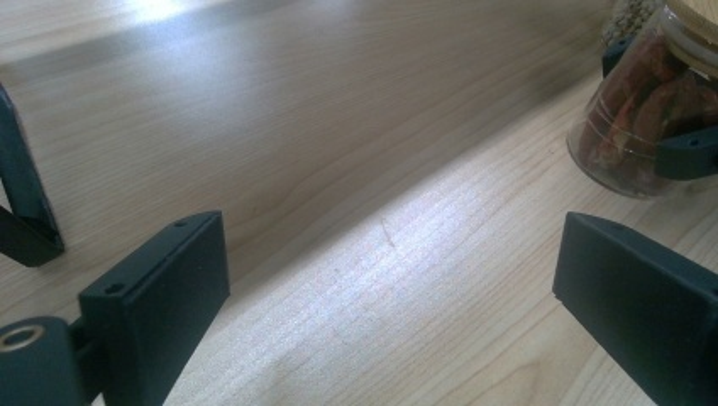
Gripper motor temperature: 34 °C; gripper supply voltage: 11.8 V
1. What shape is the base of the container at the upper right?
Round
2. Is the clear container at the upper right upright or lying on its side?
Upright
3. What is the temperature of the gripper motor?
The gripper motor is at 34 °C.
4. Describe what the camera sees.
A light wood-grain surface fills most of the view, with a bright patch of light running diagonally across it. A clear jar with reddish-brown contents and a wooden lid stands at the upper right, with a beige, grainy-looking item partly visible behind it. Dark gripper fingers reach in from the lower left and lower right, and another dark angled part shows at the left edge.
5. is the surface at x=176, y=148 nearer to camera compared to the spot at x=652, y=110
Answer yes or no.
no
6. How far off is the surface at x=674, y=156 from whoever took this picture, in centimetres?
15.2 cm
